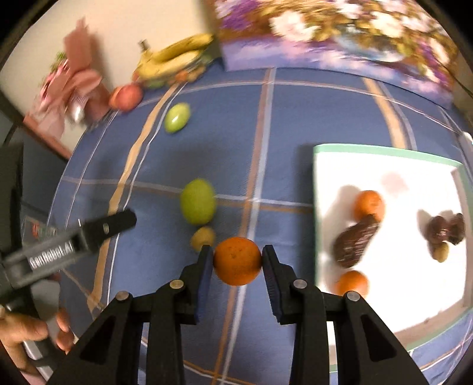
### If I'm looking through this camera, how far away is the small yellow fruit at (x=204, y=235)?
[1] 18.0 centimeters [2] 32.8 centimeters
[1]

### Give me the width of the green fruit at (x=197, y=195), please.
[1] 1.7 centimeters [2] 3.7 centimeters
[2]

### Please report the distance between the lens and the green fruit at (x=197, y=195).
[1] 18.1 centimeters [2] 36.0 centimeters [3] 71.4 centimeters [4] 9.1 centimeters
[1]

